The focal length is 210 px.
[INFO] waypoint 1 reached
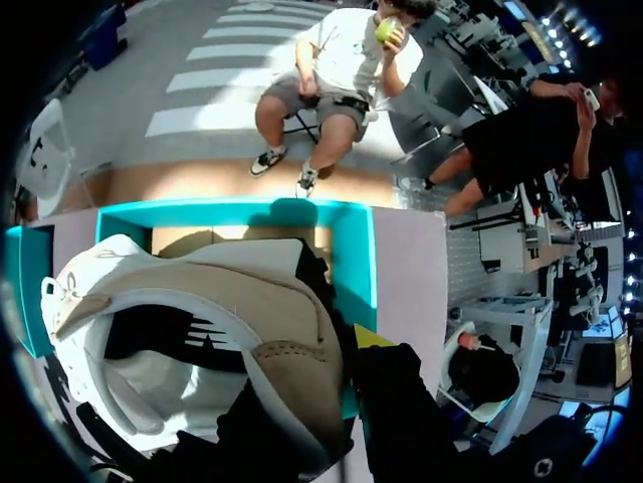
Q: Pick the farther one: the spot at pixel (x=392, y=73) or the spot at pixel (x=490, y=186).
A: The farther one is the spot at pixel (x=490, y=186).
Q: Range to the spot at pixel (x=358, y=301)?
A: It's roughly 11.3 inches from the lens.
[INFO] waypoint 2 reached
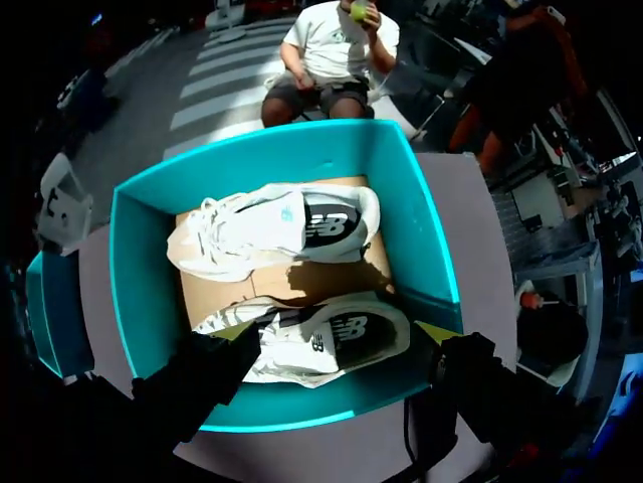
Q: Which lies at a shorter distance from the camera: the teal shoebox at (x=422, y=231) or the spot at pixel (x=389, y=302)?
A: The nearer one is the teal shoebox at (x=422, y=231).
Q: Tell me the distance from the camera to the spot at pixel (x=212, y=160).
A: That's 7.8 inches.
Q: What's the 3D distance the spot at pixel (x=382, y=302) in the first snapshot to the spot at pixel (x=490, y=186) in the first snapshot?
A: Looks like 35.5 inches.
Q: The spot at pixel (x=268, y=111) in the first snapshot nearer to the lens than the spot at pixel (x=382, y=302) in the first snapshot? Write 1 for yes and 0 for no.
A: 0
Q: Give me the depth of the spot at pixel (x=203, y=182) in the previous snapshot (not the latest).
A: Roughly 38.1 inches from the viewpoint.
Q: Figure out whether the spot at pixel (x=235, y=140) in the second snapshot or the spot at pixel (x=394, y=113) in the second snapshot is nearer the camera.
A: The spot at pixel (x=235, y=140) in the second snapshot.
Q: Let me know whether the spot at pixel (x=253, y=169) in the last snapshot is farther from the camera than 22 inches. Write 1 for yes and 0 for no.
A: 0
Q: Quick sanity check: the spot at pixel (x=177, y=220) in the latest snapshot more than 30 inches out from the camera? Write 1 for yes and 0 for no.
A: 0
